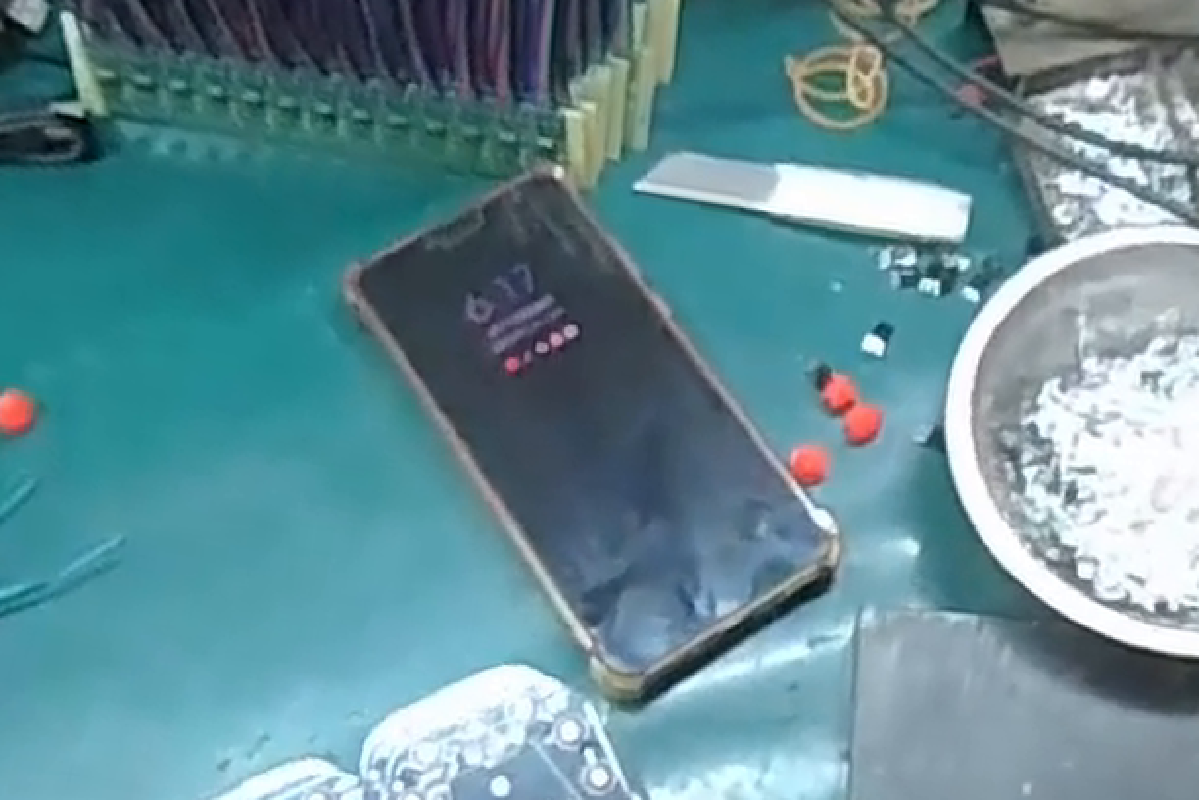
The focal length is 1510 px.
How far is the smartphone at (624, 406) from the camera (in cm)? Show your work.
Edge pixels: (456, 214), (738, 640)
True size parallel to the image plane ≈ 15.1 cm
Apparent size = √((738 - 456)² + (640 - 214)²) = 511 px
Depth = focal length · true size / apparent size = 1510 · 15.1 / 511 = 44.6 cm
